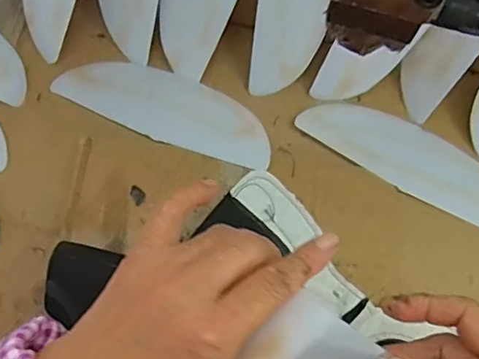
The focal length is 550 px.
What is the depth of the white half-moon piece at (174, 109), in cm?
52.1
